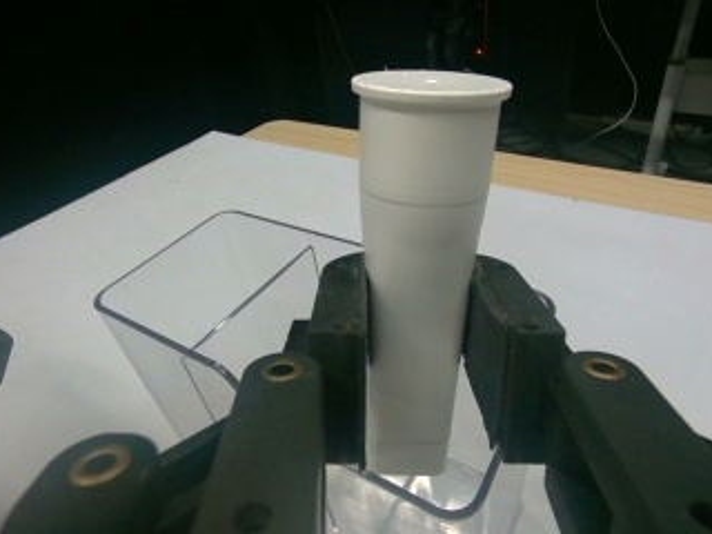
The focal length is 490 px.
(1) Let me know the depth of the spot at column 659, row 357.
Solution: 22.8 centimetres
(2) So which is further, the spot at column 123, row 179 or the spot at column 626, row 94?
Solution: the spot at column 626, row 94
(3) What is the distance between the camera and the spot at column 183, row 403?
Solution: 15.6 centimetres
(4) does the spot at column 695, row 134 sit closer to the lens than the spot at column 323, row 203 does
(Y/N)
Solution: N
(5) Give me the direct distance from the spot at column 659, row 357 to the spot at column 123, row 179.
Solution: 46.4 centimetres
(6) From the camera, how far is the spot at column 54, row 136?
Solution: 80.4 centimetres
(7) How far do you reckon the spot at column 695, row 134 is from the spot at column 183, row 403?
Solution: 185.1 centimetres
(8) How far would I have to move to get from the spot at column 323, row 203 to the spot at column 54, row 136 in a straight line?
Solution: 64.7 centimetres
